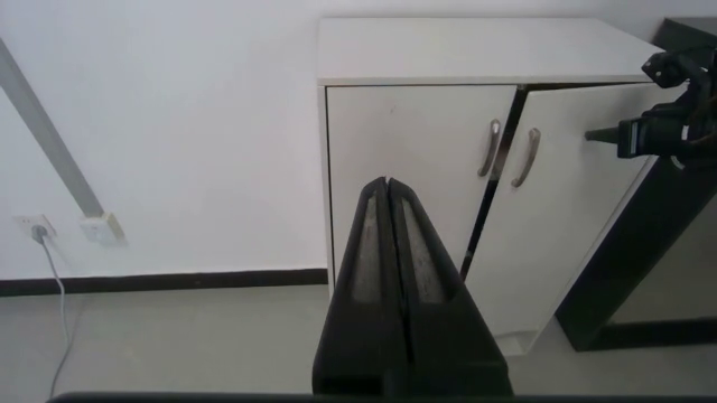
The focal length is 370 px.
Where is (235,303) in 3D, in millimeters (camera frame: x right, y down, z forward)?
(-352, 288, 1069)

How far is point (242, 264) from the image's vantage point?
1.053 meters

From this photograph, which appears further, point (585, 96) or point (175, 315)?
point (175, 315)

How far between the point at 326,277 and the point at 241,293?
0.257 m

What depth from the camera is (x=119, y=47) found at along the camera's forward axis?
657mm

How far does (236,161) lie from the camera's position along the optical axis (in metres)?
0.825

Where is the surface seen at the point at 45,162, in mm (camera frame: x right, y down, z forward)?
(-680, -92, 801)

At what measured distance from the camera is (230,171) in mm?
843

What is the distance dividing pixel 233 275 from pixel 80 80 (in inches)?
23.93

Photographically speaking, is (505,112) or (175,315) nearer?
(505,112)

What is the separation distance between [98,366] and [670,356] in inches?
60.21

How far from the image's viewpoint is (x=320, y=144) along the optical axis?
47.5 centimetres

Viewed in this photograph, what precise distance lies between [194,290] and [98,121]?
557mm

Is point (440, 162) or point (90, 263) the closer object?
point (440, 162)

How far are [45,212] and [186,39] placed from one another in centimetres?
60.0

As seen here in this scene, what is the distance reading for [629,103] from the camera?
19.23 inches

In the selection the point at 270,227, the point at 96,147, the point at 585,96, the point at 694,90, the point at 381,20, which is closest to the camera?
the point at 694,90

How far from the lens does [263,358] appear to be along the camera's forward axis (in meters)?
0.962

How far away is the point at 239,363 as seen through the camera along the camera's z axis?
0.953 meters

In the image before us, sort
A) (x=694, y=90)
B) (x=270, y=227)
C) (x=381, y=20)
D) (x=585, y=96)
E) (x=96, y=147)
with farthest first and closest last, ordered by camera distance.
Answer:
1. (x=270, y=227)
2. (x=96, y=147)
3. (x=381, y=20)
4. (x=585, y=96)
5. (x=694, y=90)

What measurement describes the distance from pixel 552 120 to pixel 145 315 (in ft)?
3.646

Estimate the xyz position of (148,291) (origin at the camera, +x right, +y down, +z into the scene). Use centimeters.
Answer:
(-62.1, 25.8, 109.2)

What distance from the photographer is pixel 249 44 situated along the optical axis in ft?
2.196
